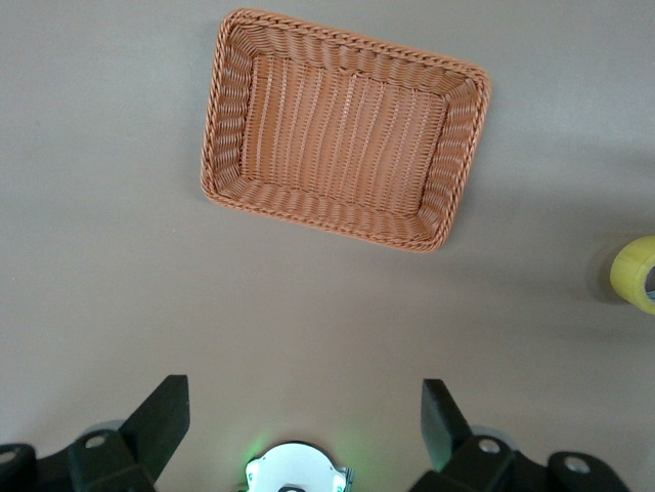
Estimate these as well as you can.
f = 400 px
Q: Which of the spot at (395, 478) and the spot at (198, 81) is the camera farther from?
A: The spot at (395, 478).
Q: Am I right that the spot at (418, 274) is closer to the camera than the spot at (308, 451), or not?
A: Yep.
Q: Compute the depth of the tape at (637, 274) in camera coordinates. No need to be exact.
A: Approx. 22 in.
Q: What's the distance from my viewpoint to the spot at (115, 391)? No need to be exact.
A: Approx. 28 in.
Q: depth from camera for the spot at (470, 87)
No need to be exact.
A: Approx. 19 in.
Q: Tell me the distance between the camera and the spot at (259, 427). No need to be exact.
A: Approx. 28 in.
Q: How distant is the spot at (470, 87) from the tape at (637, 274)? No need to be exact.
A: Approx. 14 in.
